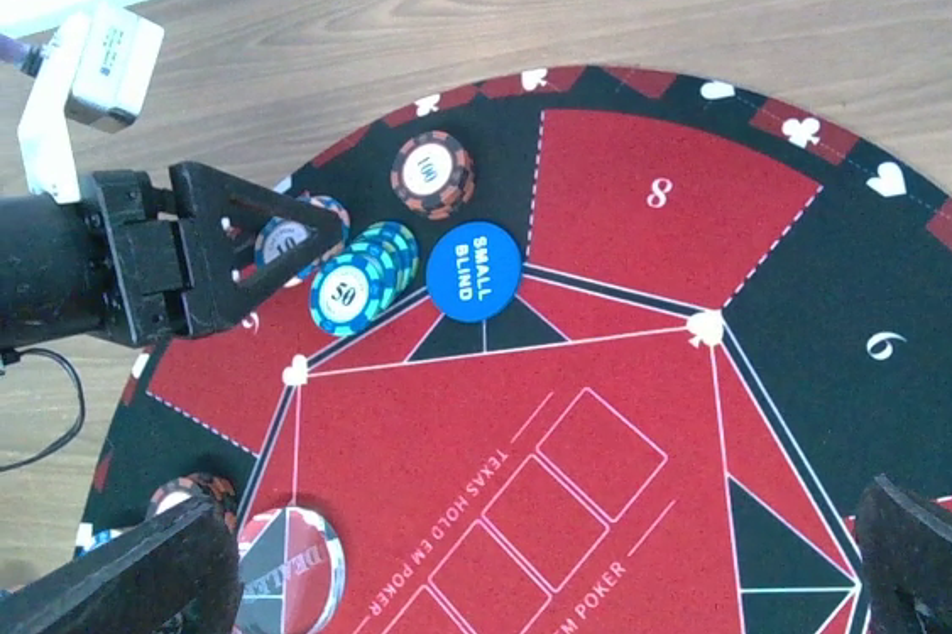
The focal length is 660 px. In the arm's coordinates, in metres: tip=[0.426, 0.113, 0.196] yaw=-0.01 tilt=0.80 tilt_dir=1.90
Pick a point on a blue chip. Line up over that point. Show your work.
Blue chip: pixel (476, 264)
Where the gripper would land: (696, 504)
Offset right in the image ≈ -0.094 m
Offset up in the image ≈ 0.108 m
Image right, in the arm's axes = (cos(yaw), sin(yaw)) = (cos(-0.01), sin(-0.01)) = (1.000, -0.010)
Image up, in the arm's axes = (-sin(yaw), cos(yaw)) = (0.010, 1.000)
Move = offset right × image right + offset up × image up = -0.094 × (1.000, -0.010) + 0.108 × (0.010, 1.000) = (-0.093, 0.109) m
Goal = tip + move = (0.426, 0.113) + (-0.093, 0.109) = (0.333, 0.222) m
Length of the move = √((-0.093)² + 0.109²) = 0.143 m
Lined up already (within 0.02 m)? 0.143 ≥ 0.02, so no
